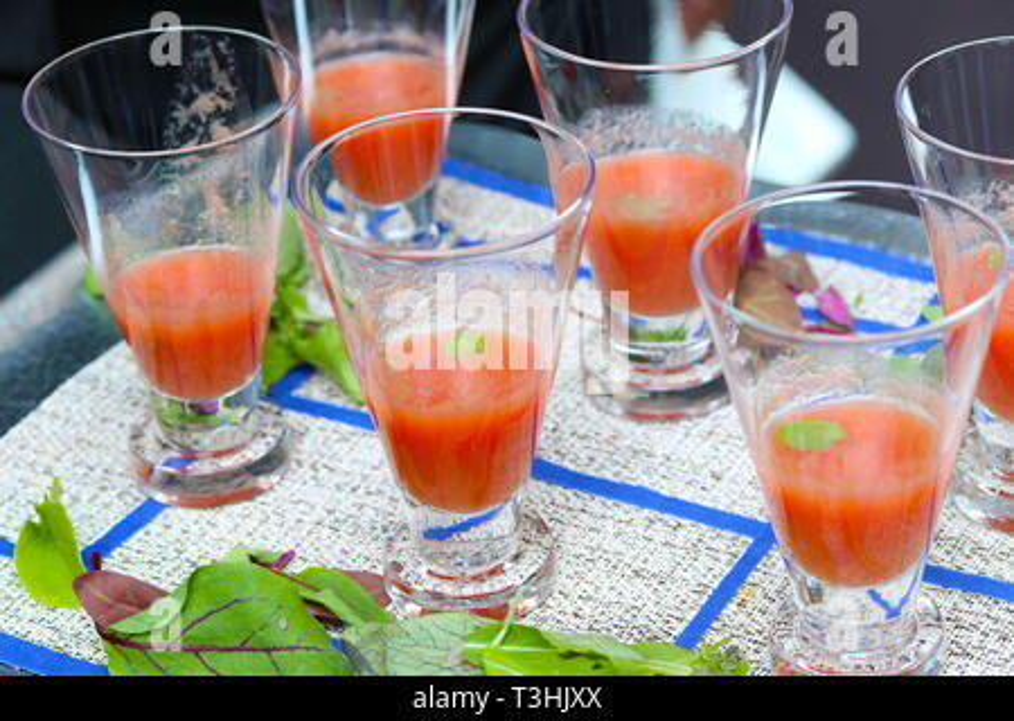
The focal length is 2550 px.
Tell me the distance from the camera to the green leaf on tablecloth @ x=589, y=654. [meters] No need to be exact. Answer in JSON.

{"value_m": 0.53}

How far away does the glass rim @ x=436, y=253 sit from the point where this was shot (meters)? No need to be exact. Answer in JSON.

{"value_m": 0.53}

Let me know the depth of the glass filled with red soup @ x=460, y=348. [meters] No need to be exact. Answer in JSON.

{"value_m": 0.56}

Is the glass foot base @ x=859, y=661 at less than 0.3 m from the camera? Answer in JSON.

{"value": false}

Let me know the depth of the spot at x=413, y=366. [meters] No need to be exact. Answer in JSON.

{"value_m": 0.56}

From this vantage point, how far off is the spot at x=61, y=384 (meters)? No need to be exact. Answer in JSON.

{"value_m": 0.67}

